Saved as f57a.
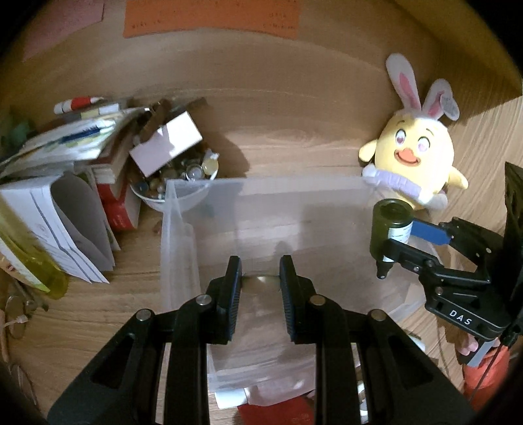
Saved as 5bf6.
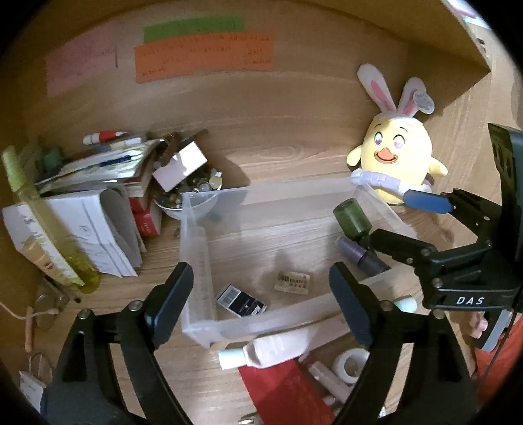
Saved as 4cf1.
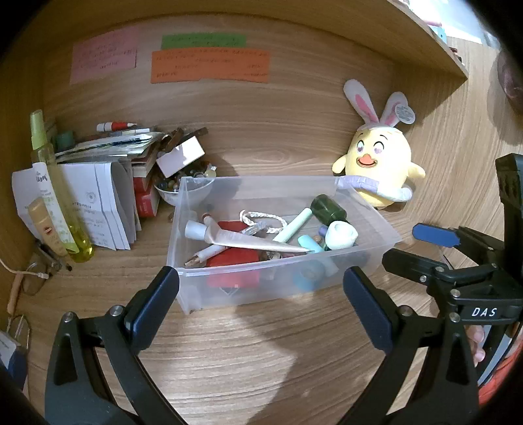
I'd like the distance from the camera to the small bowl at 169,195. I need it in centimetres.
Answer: 28.4 centimetres
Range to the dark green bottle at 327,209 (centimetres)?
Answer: 30.4 centimetres
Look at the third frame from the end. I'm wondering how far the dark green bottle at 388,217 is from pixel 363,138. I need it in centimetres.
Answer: 26.0 centimetres
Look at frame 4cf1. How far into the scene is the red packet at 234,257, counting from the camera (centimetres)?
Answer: 21.1 centimetres
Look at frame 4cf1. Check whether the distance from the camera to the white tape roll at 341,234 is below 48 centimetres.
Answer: yes
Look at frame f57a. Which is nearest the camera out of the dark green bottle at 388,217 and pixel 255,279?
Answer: pixel 255,279
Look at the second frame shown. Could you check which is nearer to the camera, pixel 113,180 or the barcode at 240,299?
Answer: pixel 113,180
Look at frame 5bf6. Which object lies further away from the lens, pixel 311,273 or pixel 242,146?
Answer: pixel 242,146
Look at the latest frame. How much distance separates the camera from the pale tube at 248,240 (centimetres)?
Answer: 22.2 centimetres
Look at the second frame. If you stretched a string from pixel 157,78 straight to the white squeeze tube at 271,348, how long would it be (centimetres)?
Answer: 36.9 centimetres
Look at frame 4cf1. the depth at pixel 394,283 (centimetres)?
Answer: 23.7 centimetres
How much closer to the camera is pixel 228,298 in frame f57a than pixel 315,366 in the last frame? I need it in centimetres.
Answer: 7.0 centimetres
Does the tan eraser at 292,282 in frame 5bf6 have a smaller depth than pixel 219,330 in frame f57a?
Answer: no
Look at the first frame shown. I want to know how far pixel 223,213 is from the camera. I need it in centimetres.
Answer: 21.0 centimetres
